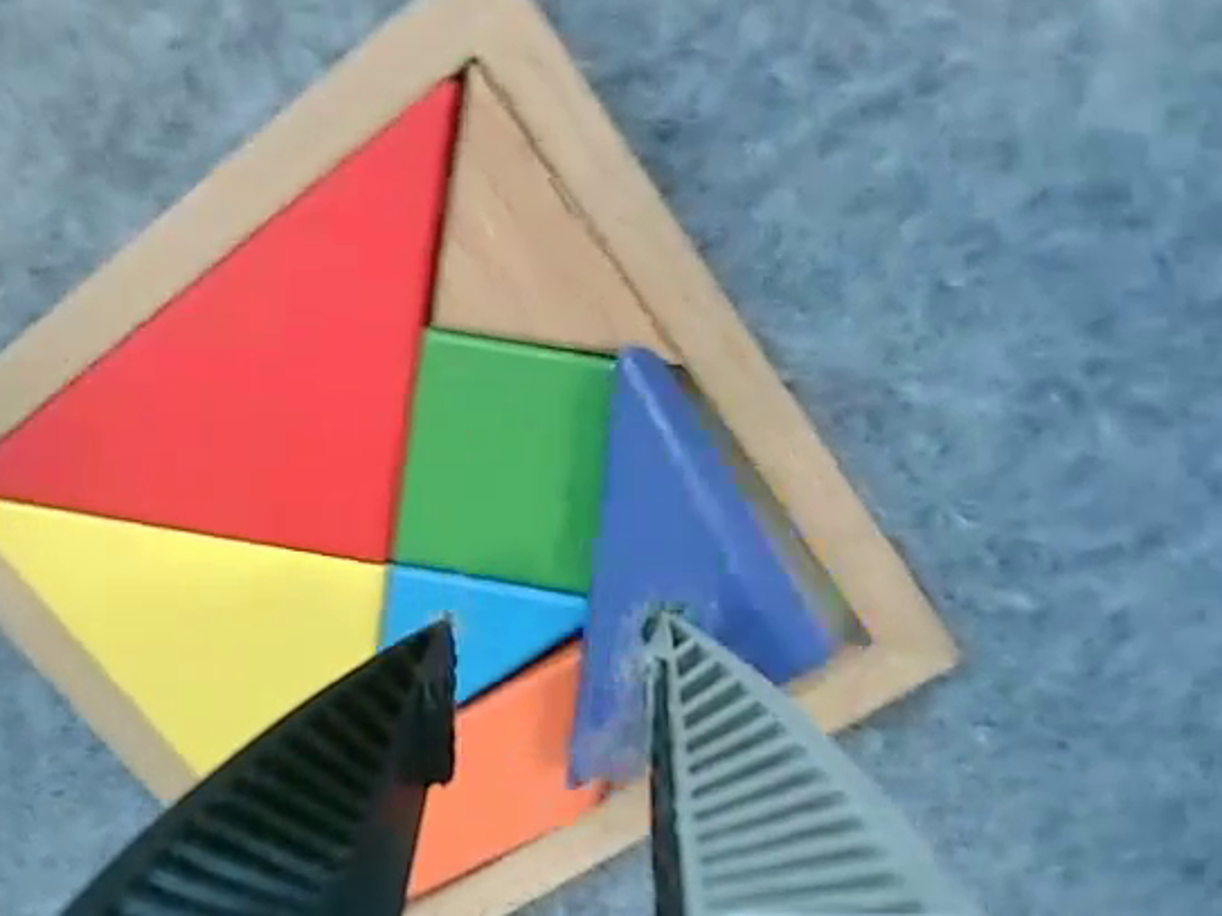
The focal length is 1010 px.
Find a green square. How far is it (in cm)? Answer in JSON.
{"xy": [509, 417], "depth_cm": 14.7}
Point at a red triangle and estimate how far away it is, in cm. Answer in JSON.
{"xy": [244, 417], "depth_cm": 15.0}
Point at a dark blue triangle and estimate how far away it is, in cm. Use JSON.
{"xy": [685, 545], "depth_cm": 14.6}
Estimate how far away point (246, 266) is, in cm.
14.4
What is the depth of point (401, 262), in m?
0.142
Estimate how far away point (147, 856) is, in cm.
8.8
